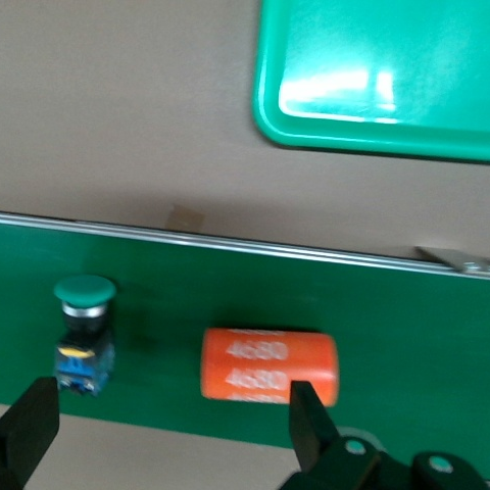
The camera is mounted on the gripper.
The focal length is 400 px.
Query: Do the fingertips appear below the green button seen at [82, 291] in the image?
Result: Yes.
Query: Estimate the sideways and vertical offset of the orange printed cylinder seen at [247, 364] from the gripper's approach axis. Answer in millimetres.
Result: To center the orange printed cylinder seen at [247, 364] on the tool axis, the gripper moves 38 millimetres right and 22 millimetres down.
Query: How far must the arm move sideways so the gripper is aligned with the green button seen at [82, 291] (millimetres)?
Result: Taken left-right from the claw, the green button seen at [82, 291] is located 69 millimetres left.
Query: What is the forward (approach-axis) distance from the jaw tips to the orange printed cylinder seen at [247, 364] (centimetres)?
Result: The remaining forward travel before the fingers are even with the orange printed cylinder seen at [247, 364] is 7.6 centimetres.
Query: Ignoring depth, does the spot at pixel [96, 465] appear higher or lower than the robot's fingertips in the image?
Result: In the image, the spot at pixel [96, 465] appears lower than the robot's fingertips.
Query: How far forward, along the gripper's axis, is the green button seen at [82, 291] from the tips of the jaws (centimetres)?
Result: The approach depth from the fingertips to the green button seen at [82, 291] is about 10.1 centimetres.
